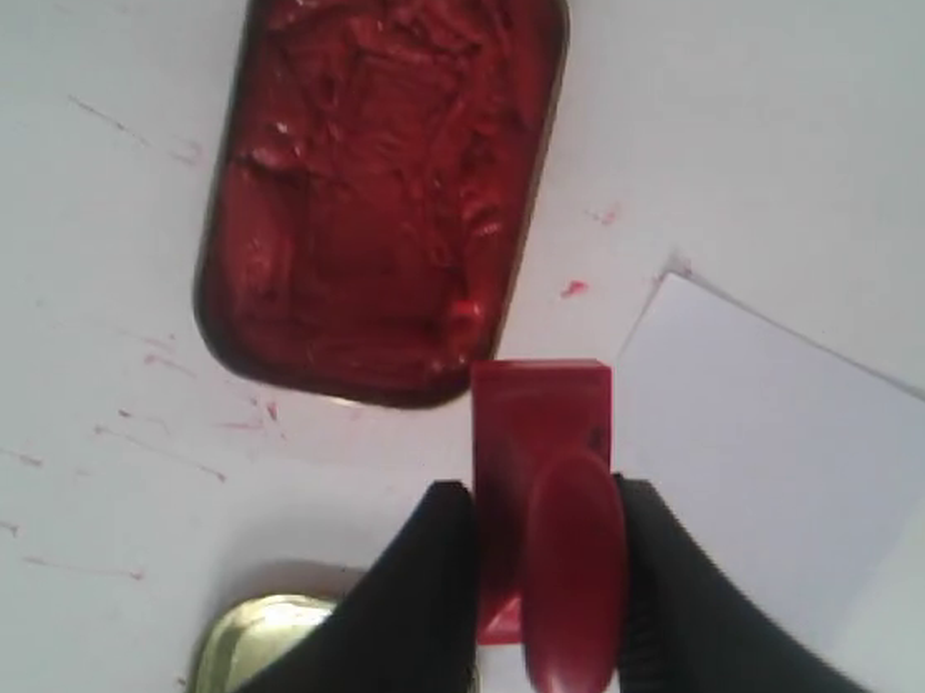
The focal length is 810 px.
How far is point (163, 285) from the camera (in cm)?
24.1
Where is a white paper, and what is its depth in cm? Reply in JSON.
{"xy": [793, 460], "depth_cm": 25.7}
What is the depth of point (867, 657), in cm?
26.4
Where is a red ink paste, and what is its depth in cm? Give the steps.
Pixel: (400, 82)
Edge pixels: (229, 138), (529, 196)
Apparent size = √((529 - 229)² + (196 - 138)²) = 306 px
Actual size ≈ 8.4 cm
Distance = focal length · actual size / apparent size = 810 · 8.4 / 306 = 22.2 cm
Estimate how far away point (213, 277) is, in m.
0.23
